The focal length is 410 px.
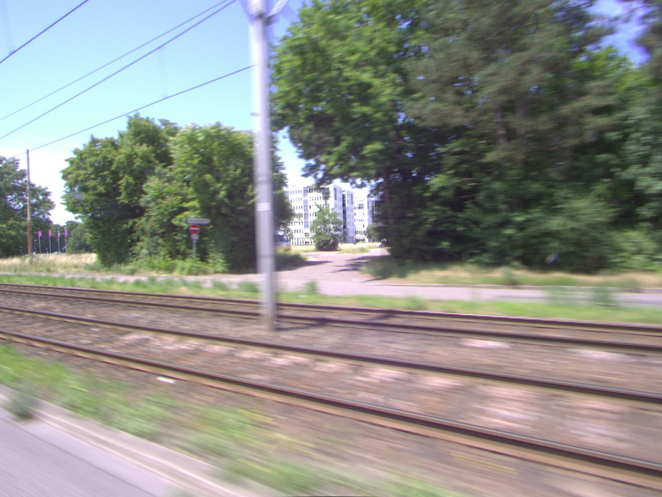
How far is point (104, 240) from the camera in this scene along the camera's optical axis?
31.0 metres

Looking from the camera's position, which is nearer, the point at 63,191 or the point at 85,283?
the point at 85,283

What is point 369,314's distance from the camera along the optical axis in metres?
9.12

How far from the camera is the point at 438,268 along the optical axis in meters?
18.1

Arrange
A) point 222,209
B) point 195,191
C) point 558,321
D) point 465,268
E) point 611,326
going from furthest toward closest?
point 195,191
point 222,209
point 465,268
point 558,321
point 611,326

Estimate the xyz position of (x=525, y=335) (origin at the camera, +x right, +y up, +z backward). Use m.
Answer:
(3.28, -1.41, -6.83)

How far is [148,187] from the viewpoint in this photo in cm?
2731

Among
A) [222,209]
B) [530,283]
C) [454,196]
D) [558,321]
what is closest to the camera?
[558,321]

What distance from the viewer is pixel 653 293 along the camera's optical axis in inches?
486

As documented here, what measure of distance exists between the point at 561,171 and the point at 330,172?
10734 mm

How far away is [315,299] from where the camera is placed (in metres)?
11.0

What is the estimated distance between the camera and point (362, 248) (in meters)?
46.9

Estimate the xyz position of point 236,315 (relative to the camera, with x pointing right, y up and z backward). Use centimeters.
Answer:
(-215, -147, -919)

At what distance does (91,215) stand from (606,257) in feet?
110

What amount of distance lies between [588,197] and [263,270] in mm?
13572

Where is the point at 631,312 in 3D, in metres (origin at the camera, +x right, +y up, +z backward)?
(5.99, -1.22, -8.09)

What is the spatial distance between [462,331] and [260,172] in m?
4.35

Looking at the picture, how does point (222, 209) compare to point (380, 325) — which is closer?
point (380, 325)

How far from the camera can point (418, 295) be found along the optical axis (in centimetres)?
1251

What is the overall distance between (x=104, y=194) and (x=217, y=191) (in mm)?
12155

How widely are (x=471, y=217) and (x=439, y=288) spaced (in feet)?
11.3

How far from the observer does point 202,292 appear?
13.7 metres

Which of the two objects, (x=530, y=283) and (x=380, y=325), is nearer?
(x=380, y=325)
